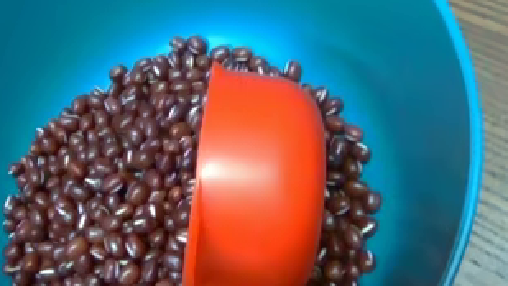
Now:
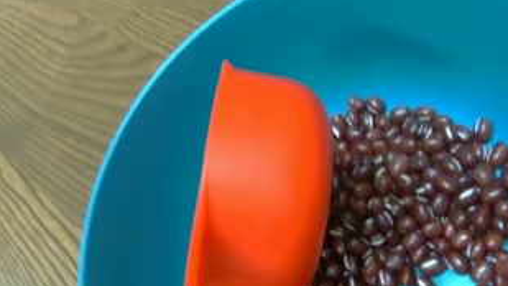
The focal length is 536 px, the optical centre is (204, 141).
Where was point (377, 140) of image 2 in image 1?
[196, 80]
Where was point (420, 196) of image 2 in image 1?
hidden
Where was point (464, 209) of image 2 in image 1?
hidden
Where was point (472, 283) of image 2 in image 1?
hidden
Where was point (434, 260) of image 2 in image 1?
hidden
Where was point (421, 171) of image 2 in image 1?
hidden
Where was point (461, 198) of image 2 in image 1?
hidden
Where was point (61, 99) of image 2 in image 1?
out of view
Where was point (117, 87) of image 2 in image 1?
out of view
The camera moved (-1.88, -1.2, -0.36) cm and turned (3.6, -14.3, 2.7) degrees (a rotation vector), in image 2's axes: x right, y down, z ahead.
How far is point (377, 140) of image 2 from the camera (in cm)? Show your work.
Same point in image 1: (196, 80)
Lens distortion: small
Without the rotation = (196, 80) rotated by (-3.6, 14.3, -2.7) degrees = (330, 110)
Disparity in x = 330 - 377 = -47 px
Pixels from centre = 330 - 204 = 126 px
Depth = (focal length * move right - pixels from centre * move ahead) / disparity = (536 * (-1.88) - 126 * (-0.36)) / (-47) = (-1007.68 - (-45.36)) / (-47) = -962.32 / (-47) = 20.5 cm
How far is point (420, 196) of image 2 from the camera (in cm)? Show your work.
Same point in image 1: hidden, so can't triangulate
Depth by eye ≈ 18.1 cm
